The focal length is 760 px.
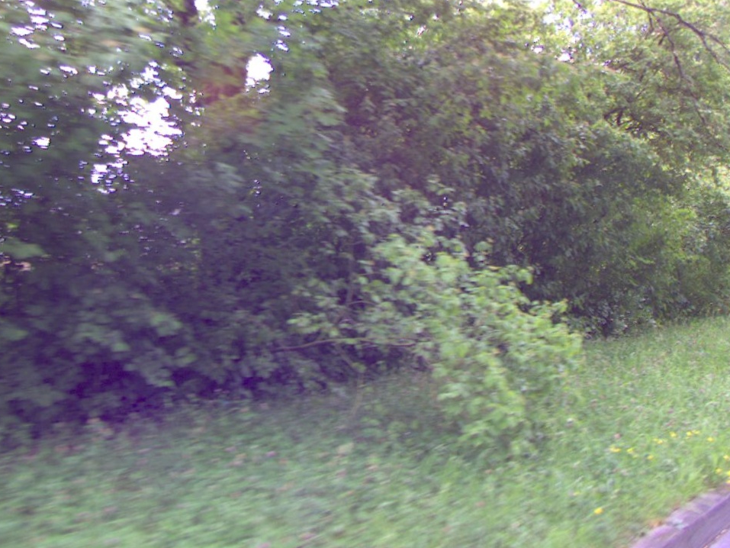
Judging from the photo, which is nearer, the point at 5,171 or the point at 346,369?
the point at 5,171

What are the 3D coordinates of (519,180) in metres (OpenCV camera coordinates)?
(1.67, -1.01, 8.98)

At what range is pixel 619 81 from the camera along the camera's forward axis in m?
11.0

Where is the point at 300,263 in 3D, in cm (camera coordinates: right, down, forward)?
(-59, -9, 678)

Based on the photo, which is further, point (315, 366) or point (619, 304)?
point (619, 304)

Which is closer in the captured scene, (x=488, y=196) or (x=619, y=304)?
(x=488, y=196)

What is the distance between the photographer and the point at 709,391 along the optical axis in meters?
7.05

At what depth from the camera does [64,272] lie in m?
5.07

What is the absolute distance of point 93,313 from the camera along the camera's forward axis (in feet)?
15.7

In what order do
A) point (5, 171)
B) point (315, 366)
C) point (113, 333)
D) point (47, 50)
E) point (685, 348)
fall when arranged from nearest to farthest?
point (47, 50)
point (5, 171)
point (113, 333)
point (315, 366)
point (685, 348)

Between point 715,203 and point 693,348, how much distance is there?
754 cm

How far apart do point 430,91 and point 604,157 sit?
533 centimetres

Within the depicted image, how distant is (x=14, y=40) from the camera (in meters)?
3.16

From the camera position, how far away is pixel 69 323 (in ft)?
16.1

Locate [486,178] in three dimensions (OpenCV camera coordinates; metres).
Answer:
(1.30, -1.03, 8.86)

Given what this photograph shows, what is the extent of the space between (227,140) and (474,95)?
3.13m

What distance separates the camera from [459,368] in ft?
26.2

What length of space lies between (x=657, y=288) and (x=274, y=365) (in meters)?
9.00

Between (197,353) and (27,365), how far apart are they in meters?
1.32

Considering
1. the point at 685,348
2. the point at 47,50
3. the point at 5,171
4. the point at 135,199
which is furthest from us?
the point at 685,348

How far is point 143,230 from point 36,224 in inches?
30.1

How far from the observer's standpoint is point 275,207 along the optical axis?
770 centimetres

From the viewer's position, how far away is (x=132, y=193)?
5.98 meters
